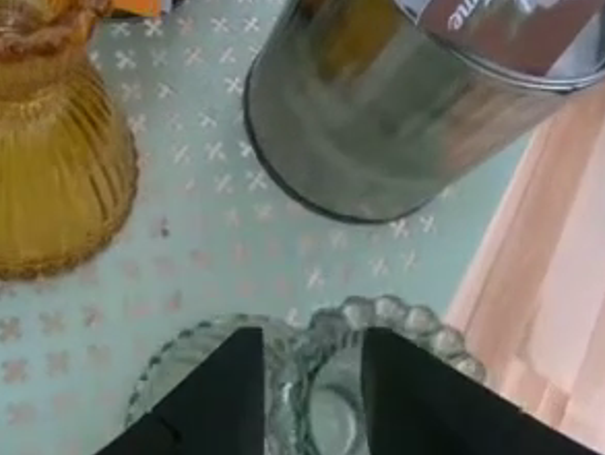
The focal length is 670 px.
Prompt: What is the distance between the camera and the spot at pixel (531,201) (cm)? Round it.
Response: 45cm

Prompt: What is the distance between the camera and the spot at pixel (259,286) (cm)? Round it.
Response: 20cm

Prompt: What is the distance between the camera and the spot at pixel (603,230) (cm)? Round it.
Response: 46cm

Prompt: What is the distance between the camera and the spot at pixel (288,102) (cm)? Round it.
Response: 19cm

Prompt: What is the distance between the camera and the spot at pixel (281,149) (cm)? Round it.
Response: 21cm

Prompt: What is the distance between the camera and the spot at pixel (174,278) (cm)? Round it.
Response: 20cm

